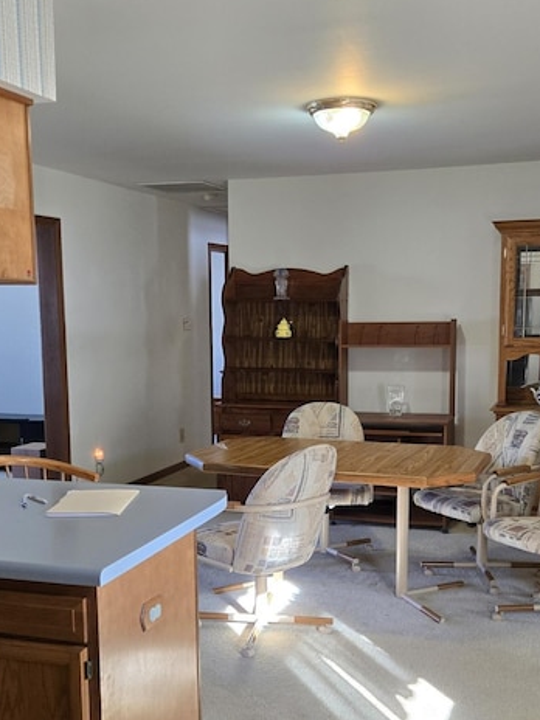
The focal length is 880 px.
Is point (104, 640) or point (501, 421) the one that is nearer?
point (104, 640)

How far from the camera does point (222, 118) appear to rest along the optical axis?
4546 mm

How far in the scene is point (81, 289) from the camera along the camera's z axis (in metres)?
6.44

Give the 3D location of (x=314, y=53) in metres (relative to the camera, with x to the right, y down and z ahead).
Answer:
(0.17, -1.14, 3.41)

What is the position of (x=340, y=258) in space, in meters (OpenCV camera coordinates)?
(0.51, -0.72, 6.41)

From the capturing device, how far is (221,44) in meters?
3.31

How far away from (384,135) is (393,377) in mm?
1917

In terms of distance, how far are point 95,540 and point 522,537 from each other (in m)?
2.50

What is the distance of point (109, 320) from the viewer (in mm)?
6817

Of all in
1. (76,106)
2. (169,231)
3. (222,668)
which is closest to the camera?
(222,668)

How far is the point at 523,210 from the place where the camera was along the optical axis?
19.6 feet

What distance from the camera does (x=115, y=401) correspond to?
22.5 feet

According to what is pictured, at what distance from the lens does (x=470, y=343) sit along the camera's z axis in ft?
20.0

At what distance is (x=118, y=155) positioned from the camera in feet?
18.5

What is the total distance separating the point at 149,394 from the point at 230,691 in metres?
4.37

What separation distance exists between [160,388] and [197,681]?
5.16 m

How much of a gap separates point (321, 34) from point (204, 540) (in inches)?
79.9

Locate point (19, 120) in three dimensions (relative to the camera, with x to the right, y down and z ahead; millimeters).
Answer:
(-785, -745, 2842)

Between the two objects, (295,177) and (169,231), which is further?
(169,231)

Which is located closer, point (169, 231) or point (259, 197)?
point (259, 197)

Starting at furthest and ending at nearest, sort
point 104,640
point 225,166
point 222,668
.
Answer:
point 225,166 → point 222,668 → point 104,640

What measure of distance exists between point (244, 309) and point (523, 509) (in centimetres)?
272

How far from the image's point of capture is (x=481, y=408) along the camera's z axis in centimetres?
606
